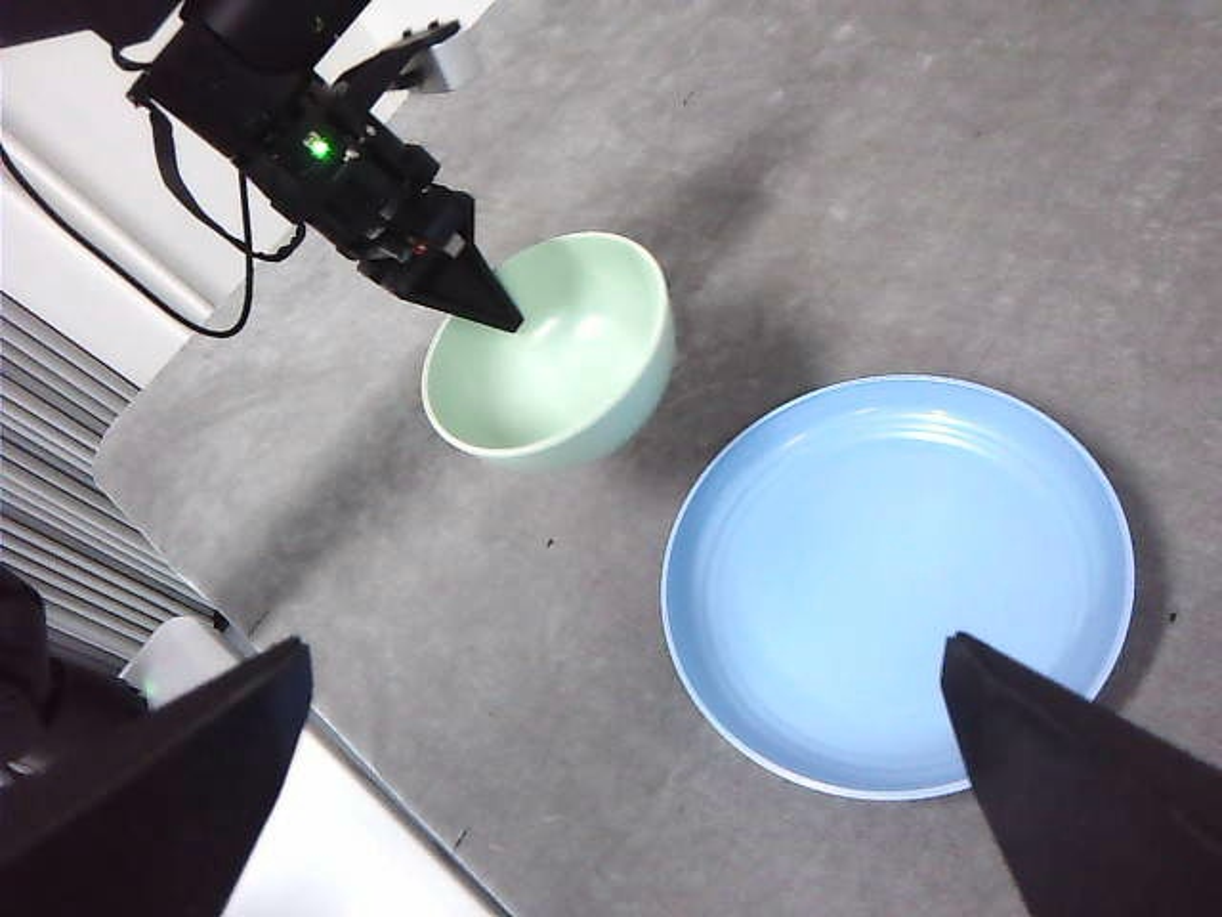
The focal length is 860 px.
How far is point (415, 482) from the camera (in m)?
0.557
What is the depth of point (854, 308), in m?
0.483
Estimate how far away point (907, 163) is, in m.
0.523
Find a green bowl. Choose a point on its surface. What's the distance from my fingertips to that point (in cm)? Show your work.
Where the fingertips would meet: pixel (633, 662), depth ≈ 12.3 cm
Green bowl: pixel (554, 392), depth ≈ 46.4 cm
Forward = object depth - fingertip depth = 46.4 - 12.3 = 34.1 cm
Right of the fingertips ≈ -4.0 cm
Down from the fingertips ≈ -6.4 cm
Total distance = sqrt(forward^2 + right^2 + down^2) = sqrt(34.1^2 + (-4.0)^2 + (-6.4)^2) = 34.9 cm
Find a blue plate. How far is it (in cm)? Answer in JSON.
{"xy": [892, 514], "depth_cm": 40.6}
